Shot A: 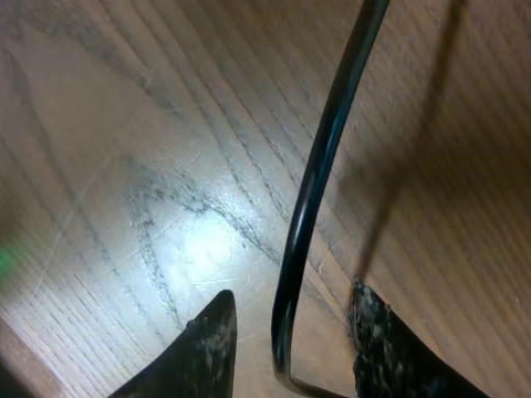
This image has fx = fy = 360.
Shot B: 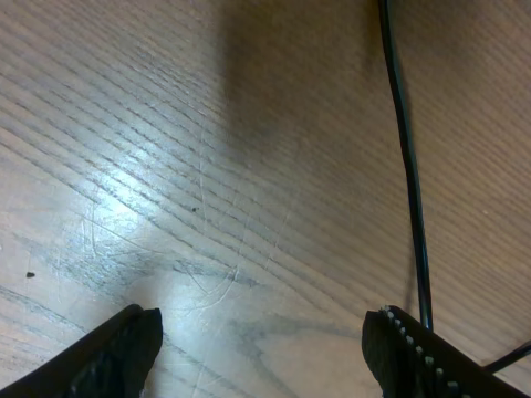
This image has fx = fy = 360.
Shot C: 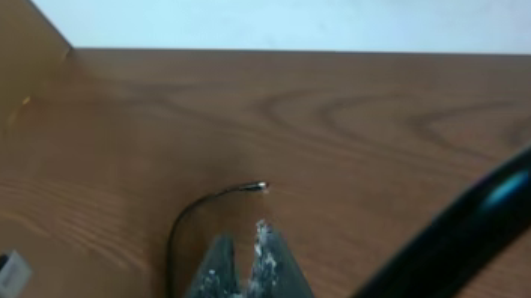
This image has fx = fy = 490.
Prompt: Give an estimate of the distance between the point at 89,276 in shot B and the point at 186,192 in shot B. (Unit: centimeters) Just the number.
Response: 7.1

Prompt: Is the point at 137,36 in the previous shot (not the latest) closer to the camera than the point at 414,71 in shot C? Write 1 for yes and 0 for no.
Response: 1

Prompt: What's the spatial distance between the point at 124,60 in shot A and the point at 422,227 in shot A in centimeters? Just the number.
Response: 13.0

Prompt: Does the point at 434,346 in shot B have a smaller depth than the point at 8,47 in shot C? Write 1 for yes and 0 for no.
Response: 1

